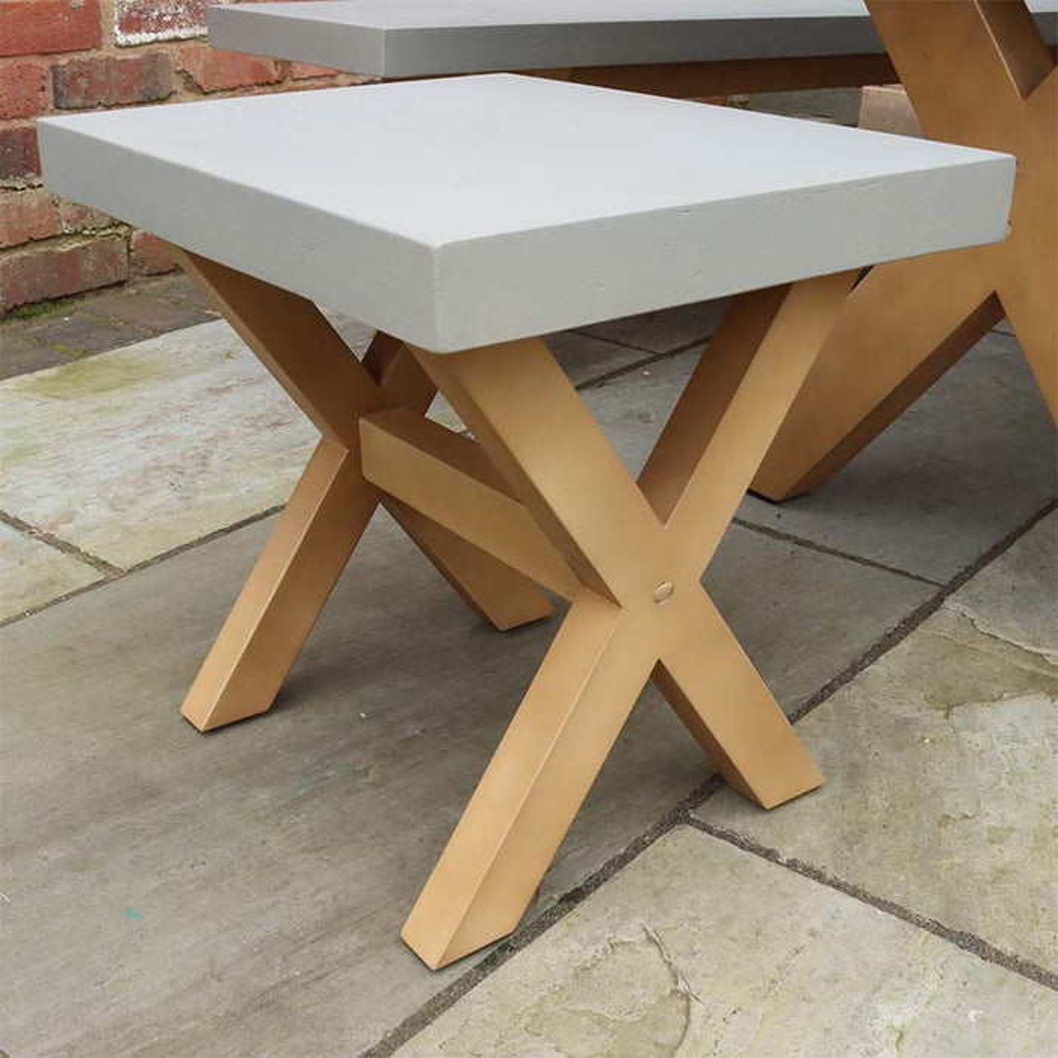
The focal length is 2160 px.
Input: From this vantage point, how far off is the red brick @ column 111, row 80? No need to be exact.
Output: Around 3.6 m
